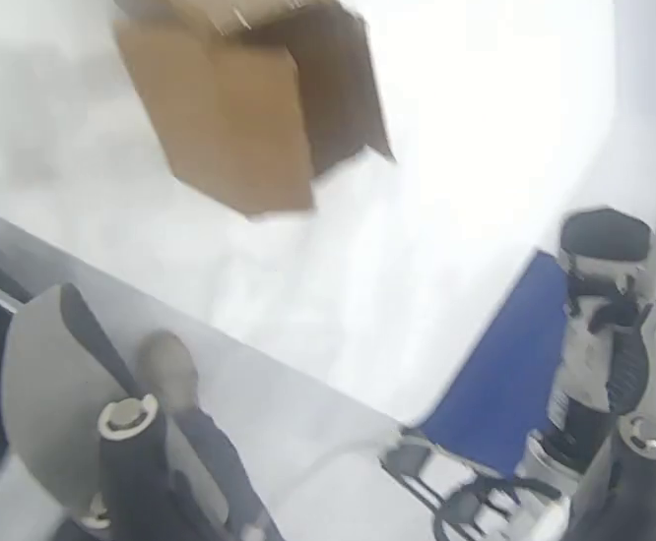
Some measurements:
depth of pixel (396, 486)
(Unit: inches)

88.9 in

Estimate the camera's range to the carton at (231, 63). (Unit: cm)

19.7 cm

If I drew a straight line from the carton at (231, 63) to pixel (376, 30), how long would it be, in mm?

188 mm

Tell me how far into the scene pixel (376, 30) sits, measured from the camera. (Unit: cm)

34.5 cm

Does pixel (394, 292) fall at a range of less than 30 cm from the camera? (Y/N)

N

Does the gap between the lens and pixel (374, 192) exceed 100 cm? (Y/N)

N

